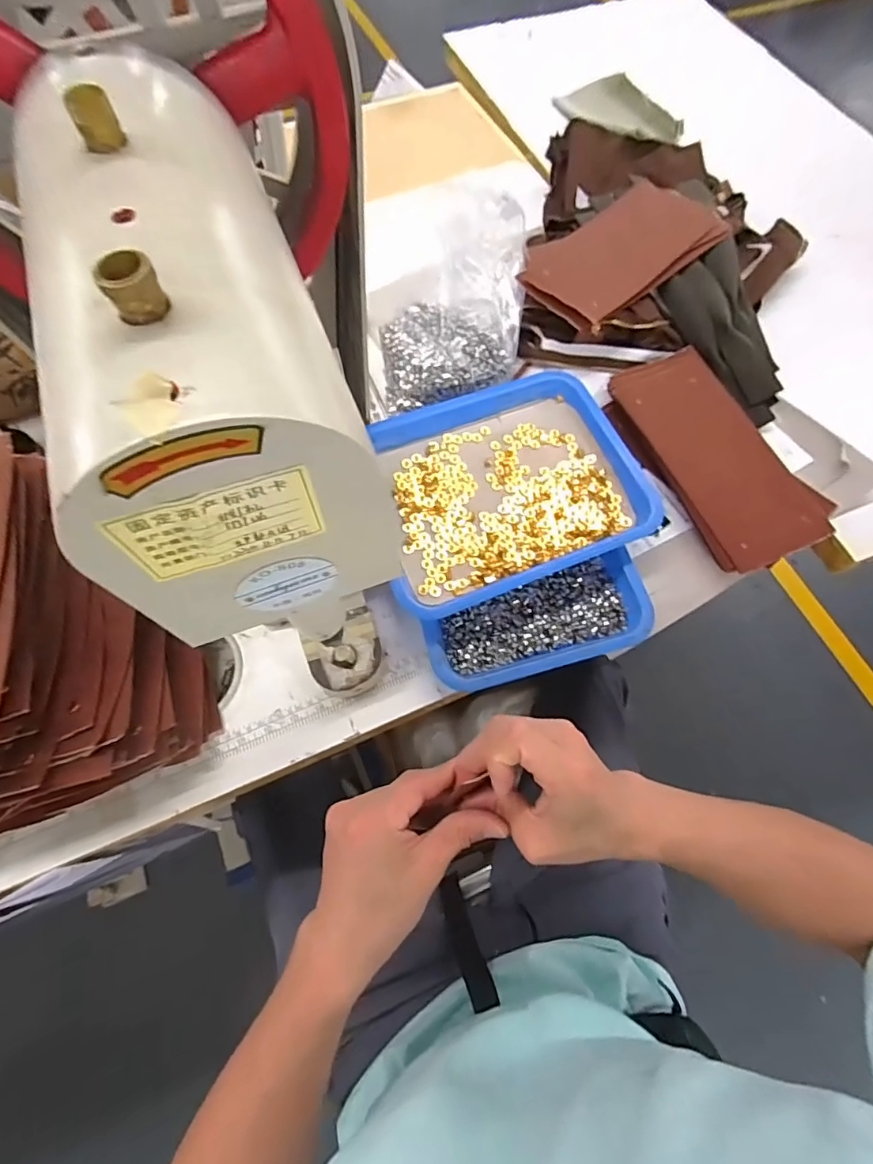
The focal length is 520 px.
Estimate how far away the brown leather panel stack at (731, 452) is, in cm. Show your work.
Opposite edges: (647, 362), (791, 553)
Real size ≈ 26.9 cm
Size in pixels = √((791 - 647)² + (553 - 362)²) = 239 px
Distance = focal length · real size / size in pixels = 520 · 26.9 / 239 = 58.5 cm
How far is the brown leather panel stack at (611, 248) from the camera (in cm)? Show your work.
Opposite edges: (545, 305), (692, 198)
Real size ≈ 22.4 cm
Size in pixels = √((692 - 545)² + (305 - 198)²) = 182 px
Distance = focal length · real size / size in pixels = 520 · 22.4 / 182 = 64.0 cm
